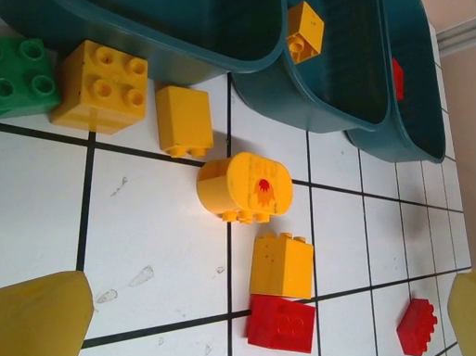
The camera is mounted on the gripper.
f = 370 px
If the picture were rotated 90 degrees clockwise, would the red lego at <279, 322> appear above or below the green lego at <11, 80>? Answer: below
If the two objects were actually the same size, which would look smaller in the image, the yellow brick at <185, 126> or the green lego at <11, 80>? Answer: the yellow brick
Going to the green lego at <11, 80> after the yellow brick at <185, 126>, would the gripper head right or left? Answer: left
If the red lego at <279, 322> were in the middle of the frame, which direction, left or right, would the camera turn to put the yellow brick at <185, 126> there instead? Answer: left
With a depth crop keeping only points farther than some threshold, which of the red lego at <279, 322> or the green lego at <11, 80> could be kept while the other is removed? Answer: the red lego
